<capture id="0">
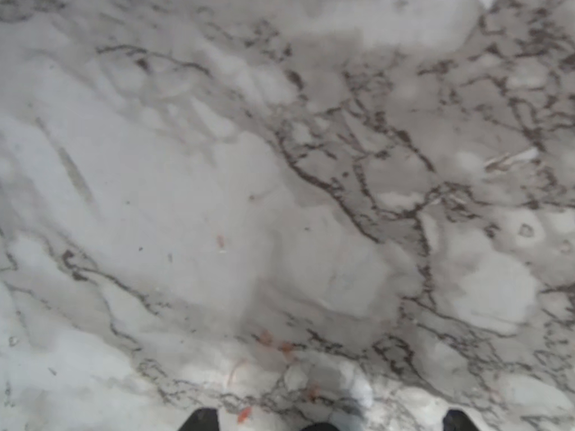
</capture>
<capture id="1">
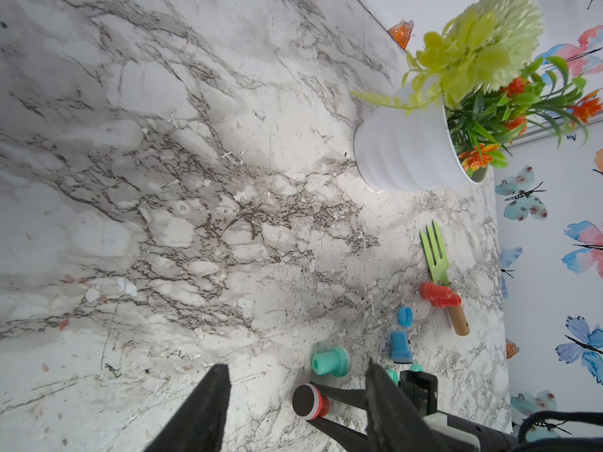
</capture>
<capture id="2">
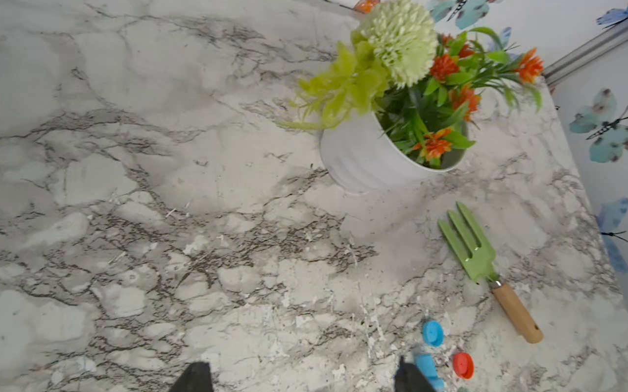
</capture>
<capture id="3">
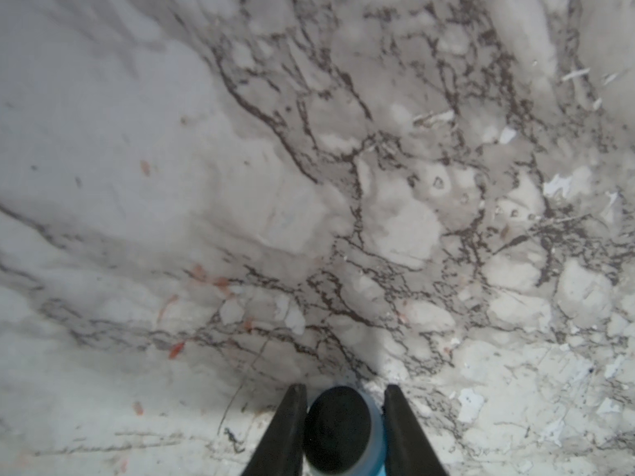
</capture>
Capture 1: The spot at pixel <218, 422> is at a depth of 8.1 centimeters.
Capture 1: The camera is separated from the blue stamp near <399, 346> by 33.1 centimeters.
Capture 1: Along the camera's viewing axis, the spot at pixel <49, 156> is 14.4 centimeters out.
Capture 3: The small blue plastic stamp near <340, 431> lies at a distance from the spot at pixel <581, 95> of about 12.8 centimeters.
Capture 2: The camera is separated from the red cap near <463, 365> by 40.3 centimeters.
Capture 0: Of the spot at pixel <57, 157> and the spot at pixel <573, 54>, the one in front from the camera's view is the spot at pixel <573, 54>.
